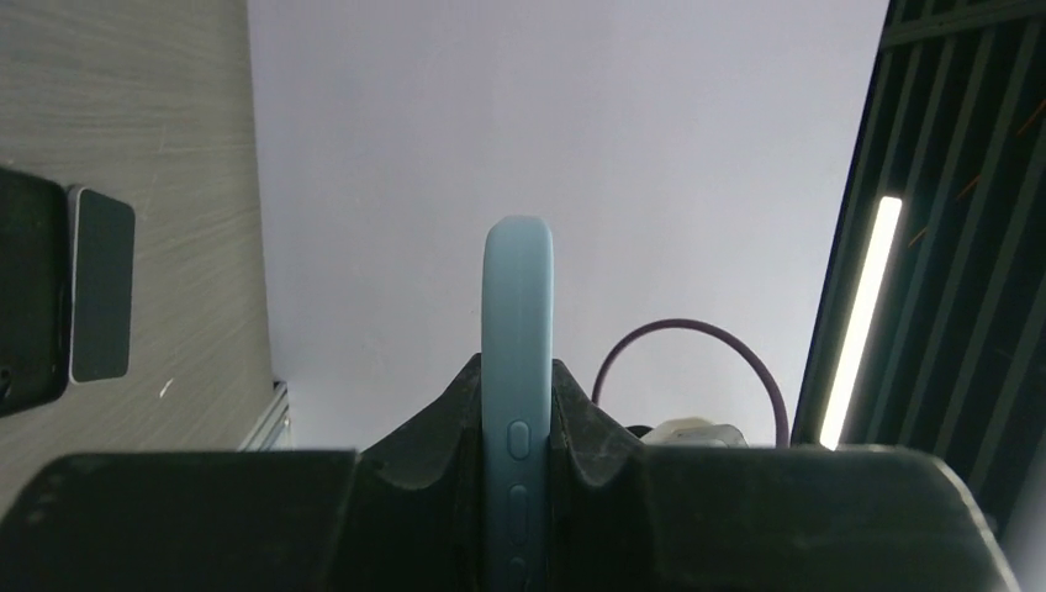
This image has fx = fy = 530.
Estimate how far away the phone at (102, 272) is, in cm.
41.5
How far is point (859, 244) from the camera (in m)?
2.425
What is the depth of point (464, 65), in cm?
76.8
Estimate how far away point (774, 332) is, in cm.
95.5
